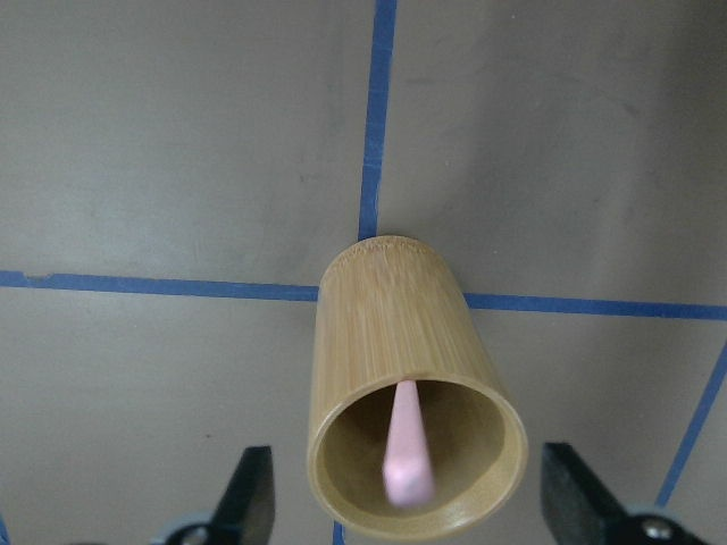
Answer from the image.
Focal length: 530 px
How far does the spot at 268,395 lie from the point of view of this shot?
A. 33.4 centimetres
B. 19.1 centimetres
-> A
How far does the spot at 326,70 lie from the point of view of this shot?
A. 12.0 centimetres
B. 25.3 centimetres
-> B
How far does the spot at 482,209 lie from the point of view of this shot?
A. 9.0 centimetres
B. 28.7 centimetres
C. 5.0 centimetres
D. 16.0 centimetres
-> B
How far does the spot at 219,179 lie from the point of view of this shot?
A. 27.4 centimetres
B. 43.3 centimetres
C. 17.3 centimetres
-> A
